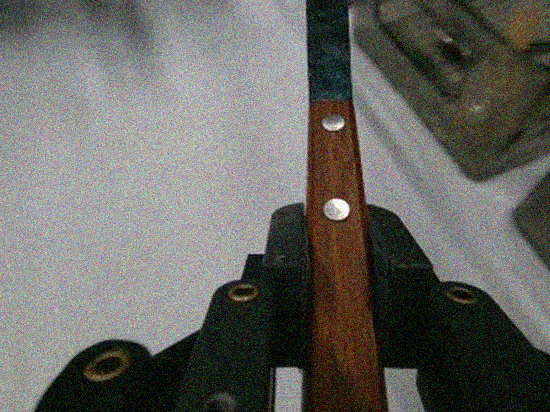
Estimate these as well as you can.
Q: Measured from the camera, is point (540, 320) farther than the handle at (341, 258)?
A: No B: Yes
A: B
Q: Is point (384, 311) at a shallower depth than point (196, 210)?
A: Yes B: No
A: A
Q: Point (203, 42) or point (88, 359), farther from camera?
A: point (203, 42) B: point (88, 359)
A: A
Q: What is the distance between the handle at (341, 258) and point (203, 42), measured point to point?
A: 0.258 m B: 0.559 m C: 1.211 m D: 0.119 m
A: A
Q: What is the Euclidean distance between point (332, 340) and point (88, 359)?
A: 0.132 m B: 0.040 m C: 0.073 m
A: B
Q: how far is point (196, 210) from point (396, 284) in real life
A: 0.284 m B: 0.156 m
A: B
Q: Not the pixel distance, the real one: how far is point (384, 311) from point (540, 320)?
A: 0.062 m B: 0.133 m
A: B
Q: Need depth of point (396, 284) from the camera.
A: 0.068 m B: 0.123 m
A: A
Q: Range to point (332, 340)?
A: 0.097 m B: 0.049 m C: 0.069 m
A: C
